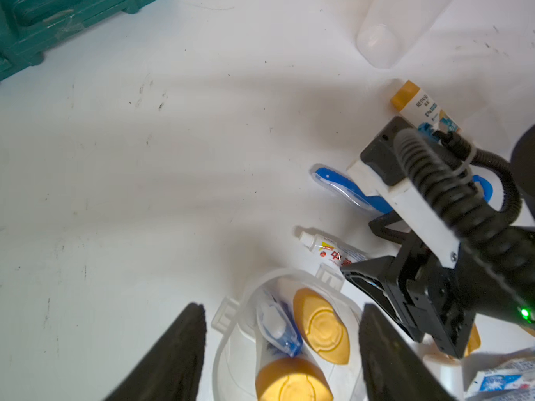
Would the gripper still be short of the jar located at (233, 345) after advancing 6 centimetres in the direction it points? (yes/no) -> yes
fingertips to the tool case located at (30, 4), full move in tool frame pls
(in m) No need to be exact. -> Measured from the fingertips in the end effector's frame, the tool case located at (30, 4) lies 0.26 metres to the left, 0.11 metres up and 0.25 metres forward.
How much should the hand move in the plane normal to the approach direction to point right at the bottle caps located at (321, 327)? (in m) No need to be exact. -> It's 0.02 metres to the right and 0.05 metres down.
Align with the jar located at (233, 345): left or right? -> For the jar located at (233, 345), it's left.
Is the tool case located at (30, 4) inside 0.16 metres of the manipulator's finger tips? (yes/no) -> no
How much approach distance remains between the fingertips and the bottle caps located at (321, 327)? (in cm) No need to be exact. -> 3 centimetres ahead.
